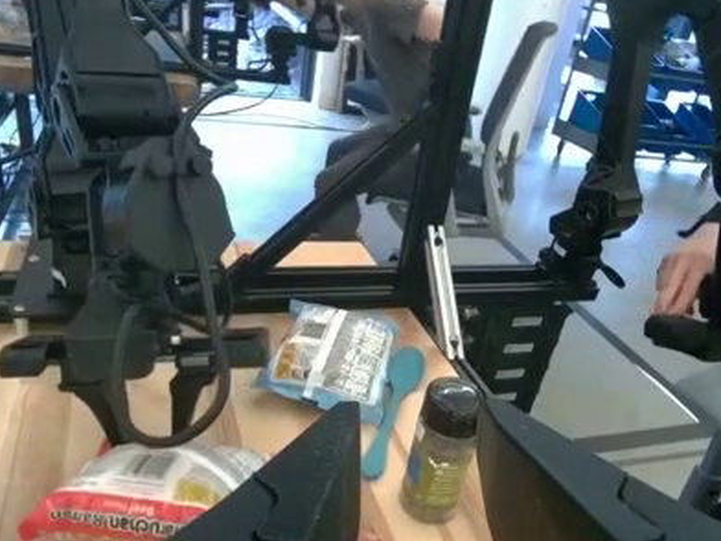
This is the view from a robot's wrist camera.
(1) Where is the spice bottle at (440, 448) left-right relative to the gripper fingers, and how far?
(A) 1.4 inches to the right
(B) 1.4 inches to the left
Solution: (A) 1.4 inches to the right
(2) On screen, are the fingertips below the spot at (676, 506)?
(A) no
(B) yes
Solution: (A) no
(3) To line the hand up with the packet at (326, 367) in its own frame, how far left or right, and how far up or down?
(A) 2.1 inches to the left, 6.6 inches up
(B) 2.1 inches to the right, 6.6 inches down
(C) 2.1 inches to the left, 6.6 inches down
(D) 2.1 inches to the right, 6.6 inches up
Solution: (C) 2.1 inches to the left, 6.6 inches down
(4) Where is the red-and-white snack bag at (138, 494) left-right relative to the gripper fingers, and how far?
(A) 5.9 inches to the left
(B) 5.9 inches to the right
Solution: (A) 5.9 inches to the left
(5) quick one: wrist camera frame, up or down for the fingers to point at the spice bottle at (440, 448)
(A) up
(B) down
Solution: (B) down
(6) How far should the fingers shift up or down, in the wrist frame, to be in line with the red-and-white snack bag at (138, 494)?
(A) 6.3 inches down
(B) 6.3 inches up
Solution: (A) 6.3 inches down
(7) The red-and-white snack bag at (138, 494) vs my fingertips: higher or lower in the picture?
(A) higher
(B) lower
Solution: (B) lower
